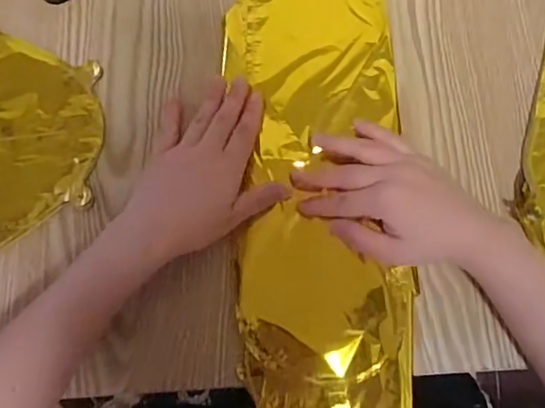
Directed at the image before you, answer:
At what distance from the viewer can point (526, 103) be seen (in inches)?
16.72

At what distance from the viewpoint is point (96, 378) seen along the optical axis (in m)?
0.416

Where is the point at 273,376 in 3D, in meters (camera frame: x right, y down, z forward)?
(0.002, 0.123, 0.401)

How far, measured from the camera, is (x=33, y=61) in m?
0.458

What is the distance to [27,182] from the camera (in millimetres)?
442

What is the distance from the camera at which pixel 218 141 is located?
16.38 inches

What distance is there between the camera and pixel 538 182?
0.410m

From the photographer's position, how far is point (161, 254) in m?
0.397

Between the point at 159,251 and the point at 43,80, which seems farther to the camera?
the point at 43,80

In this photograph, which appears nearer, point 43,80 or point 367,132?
point 367,132

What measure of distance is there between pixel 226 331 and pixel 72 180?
17.0 cm

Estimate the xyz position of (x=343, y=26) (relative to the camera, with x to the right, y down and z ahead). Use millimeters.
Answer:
(61, -153, 446)

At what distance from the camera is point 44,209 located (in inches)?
17.19

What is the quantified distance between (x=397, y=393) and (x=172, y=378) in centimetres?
16.4

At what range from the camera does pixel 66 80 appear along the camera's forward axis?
1.488ft

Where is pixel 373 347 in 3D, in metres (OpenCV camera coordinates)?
(0.075, 0.105, 0.400)

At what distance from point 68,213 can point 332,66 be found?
0.242 meters

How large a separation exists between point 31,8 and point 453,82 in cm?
36.9

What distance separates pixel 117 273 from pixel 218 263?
0.076 m

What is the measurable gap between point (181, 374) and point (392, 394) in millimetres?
154
